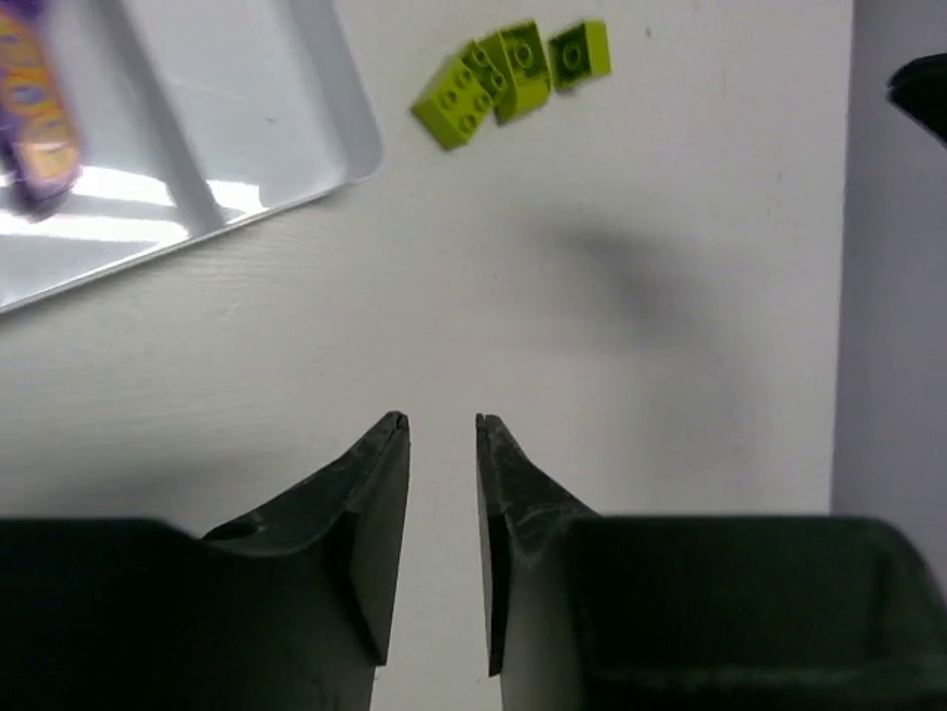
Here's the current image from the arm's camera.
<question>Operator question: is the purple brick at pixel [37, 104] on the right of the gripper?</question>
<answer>No.</answer>
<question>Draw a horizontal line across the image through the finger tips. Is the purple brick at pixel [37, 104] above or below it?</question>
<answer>Above.</answer>
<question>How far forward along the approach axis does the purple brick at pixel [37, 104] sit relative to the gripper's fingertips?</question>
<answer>3.9 inches.</answer>
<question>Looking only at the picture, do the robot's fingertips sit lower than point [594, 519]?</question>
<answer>No.</answer>
